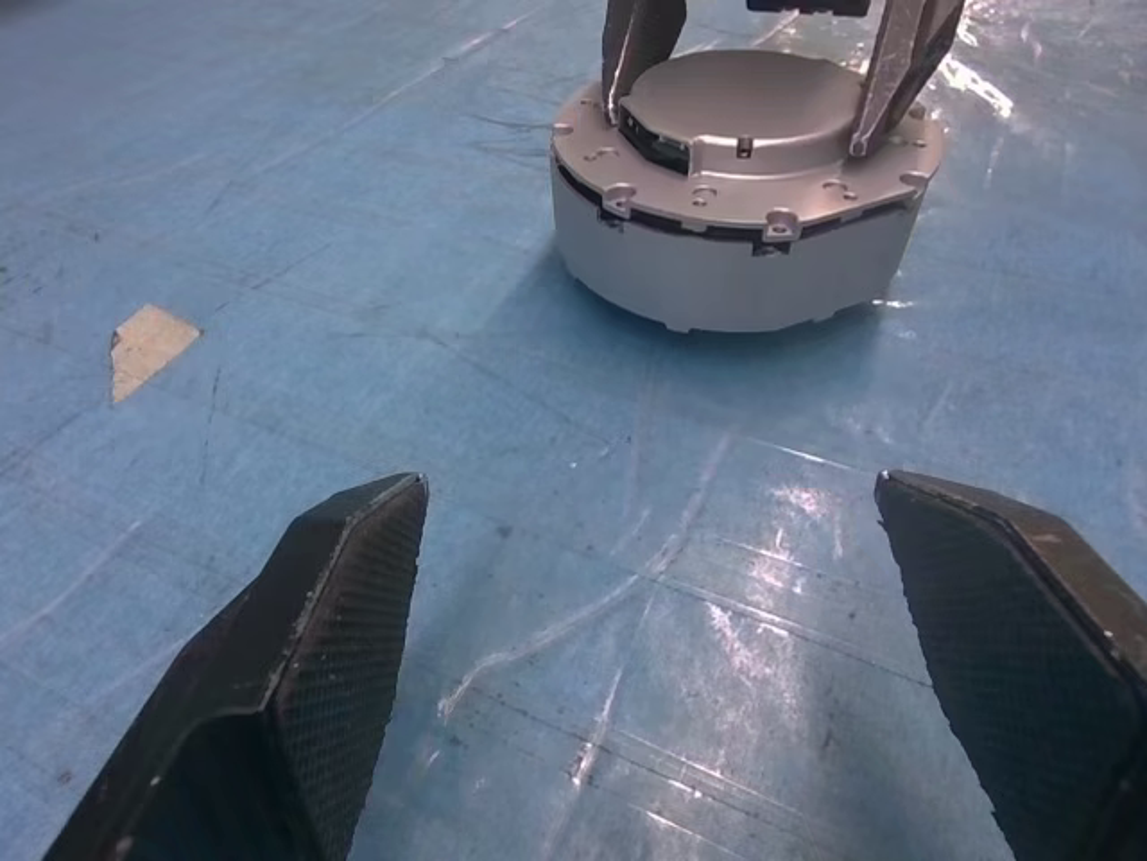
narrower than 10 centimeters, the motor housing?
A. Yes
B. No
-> A
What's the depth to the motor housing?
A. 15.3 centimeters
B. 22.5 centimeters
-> A
